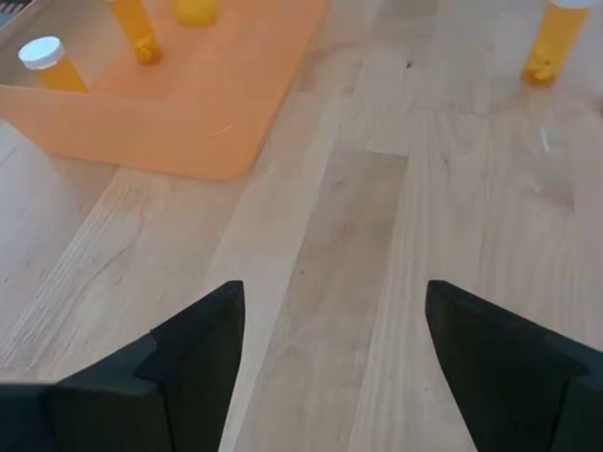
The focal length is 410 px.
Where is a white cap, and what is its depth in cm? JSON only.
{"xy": [42, 52], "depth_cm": 25.2}
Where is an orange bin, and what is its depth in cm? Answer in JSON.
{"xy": [173, 117], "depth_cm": 20.9}
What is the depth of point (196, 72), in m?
0.327
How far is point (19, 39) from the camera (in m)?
0.274
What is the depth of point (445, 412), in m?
0.172
